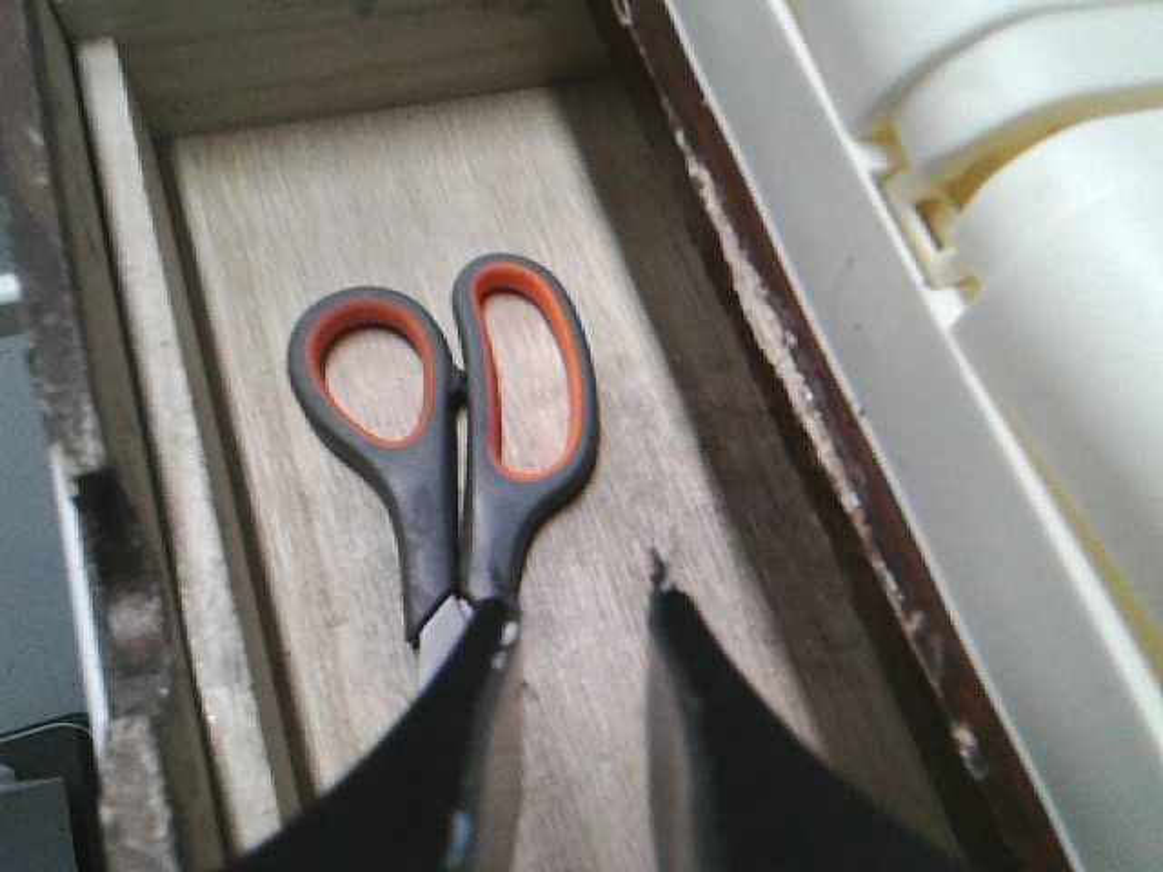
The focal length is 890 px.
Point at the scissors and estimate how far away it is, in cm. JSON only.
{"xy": [449, 576], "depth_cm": 20.6}
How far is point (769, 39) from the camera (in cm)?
14.9
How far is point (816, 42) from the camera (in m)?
0.14
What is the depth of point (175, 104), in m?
0.24
